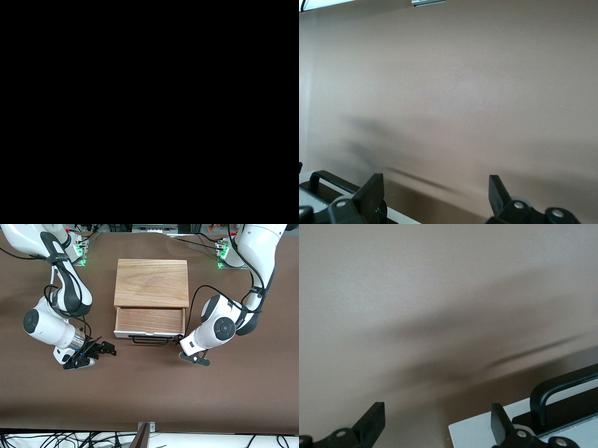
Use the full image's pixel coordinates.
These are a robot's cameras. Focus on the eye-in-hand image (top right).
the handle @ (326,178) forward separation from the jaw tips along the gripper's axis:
0.120 metres
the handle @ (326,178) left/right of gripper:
left
